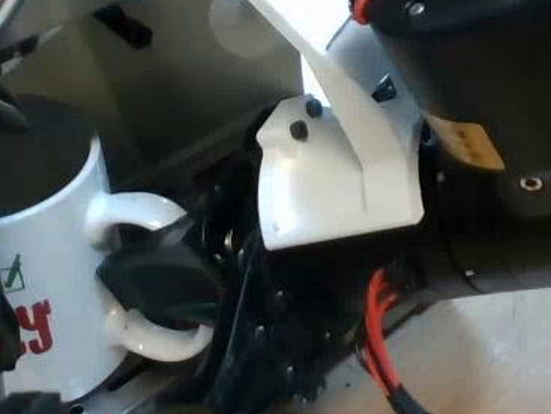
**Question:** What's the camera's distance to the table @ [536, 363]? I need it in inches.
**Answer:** 17.7

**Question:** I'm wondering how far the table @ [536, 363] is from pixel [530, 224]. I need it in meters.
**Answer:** 0.243

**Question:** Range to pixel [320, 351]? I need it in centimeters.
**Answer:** 27.7

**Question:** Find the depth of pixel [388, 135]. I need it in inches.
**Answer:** 9.2

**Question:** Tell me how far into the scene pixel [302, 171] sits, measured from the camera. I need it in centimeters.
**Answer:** 25.8

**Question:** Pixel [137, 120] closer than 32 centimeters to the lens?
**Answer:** No.

